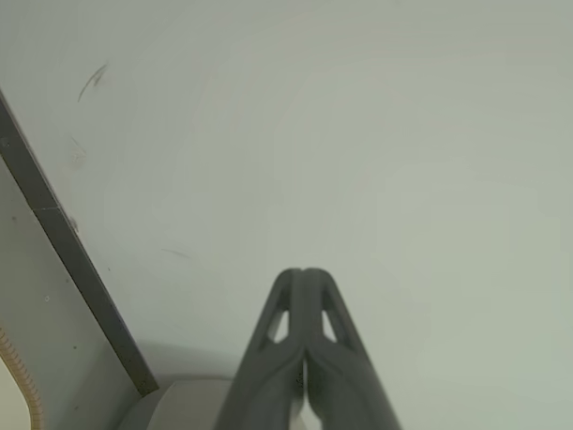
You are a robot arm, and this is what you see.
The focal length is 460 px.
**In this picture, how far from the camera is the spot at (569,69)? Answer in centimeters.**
35.5 centimeters.

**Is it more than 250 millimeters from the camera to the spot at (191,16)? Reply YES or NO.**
YES.

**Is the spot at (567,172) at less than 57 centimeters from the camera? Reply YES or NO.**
YES.

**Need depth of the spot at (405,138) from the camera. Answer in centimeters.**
41.1 centimeters.

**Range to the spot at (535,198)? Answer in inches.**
16.2 inches.

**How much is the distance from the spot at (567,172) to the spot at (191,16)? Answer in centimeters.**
35.6 centimeters.

